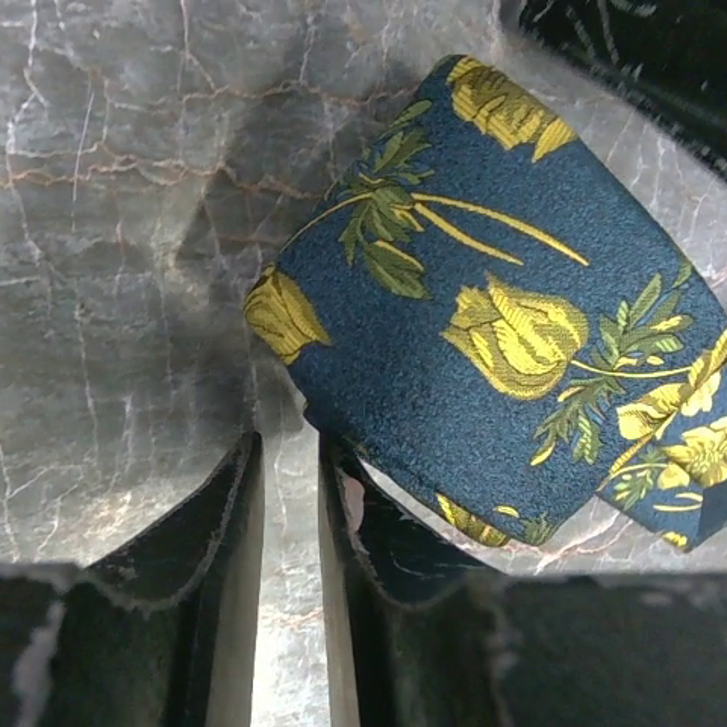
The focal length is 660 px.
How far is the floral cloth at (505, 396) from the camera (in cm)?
11.1
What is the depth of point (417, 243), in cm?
11.0
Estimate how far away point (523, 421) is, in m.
0.112
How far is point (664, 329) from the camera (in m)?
0.111
